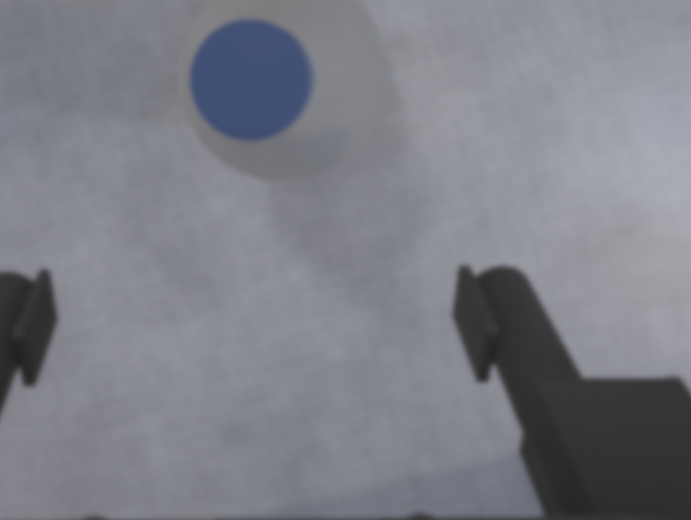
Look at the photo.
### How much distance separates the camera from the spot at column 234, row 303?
40.4 cm

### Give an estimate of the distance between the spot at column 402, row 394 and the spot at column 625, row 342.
10.8 cm

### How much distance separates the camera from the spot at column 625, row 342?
39.8 cm

